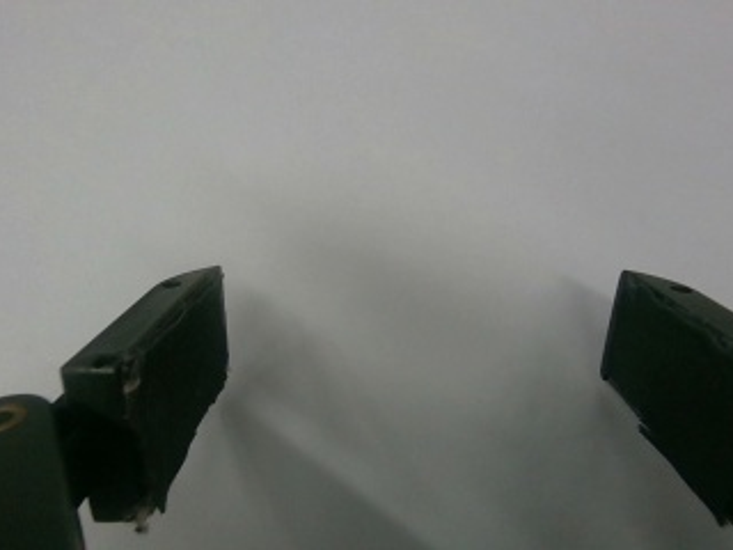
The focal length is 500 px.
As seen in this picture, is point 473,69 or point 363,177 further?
point 473,69

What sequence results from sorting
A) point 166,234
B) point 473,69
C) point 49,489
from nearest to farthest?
point 49,489, point 166,234, point 473,69

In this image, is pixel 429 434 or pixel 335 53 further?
pixel 335 53

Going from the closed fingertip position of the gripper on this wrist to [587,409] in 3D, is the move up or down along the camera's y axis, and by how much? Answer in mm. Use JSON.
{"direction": "down", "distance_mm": 25}

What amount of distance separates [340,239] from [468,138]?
54 millimetres

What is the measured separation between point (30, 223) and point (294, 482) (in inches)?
3.92

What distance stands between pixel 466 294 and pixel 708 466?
2.64 inches

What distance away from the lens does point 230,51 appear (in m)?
0.170

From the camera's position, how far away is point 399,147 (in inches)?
5.96

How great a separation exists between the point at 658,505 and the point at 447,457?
46 millimetres

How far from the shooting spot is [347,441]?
0.368 feet

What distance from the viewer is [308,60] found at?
0.553ft

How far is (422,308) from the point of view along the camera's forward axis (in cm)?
12.7

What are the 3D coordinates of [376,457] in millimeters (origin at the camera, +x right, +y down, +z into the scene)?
(2, 41, 111)

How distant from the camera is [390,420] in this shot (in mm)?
114

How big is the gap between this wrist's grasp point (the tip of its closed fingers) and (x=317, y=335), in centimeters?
2.5

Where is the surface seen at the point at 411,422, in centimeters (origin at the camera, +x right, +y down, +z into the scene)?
(1.0, 3.4, 11.4)

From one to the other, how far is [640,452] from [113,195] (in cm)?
15.0

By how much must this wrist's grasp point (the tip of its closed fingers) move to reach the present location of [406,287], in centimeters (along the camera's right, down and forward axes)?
(0.2, -0.3, 1.7)

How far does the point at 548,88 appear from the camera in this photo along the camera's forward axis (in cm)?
16.5

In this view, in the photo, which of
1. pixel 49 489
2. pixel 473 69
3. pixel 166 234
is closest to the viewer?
pixel 49 489

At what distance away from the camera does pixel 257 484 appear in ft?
0.353

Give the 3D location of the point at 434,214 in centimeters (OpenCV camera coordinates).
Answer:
(1.9, -1.7, 14.0)

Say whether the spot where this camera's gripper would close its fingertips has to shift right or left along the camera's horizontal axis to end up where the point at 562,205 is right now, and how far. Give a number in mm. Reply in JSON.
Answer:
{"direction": "right", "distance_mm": 48}

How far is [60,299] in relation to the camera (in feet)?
0.409

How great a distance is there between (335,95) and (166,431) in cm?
12.2

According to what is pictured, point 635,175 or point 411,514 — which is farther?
point 635,175
